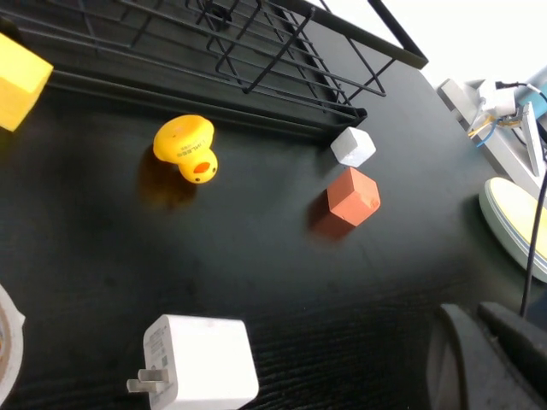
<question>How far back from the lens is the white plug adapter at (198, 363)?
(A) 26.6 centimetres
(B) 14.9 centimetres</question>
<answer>A</answer>
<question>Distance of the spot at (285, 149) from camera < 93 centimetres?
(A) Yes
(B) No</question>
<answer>A</answer>
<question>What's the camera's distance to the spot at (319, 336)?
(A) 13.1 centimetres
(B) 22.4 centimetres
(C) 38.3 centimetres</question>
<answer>C</answer>
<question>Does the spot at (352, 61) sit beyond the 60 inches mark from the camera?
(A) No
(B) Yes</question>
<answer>A</answer>
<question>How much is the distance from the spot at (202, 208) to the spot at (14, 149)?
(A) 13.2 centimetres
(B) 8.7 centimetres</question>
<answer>A</answer>
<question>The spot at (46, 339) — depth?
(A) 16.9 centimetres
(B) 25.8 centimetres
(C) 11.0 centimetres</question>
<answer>B</answer>
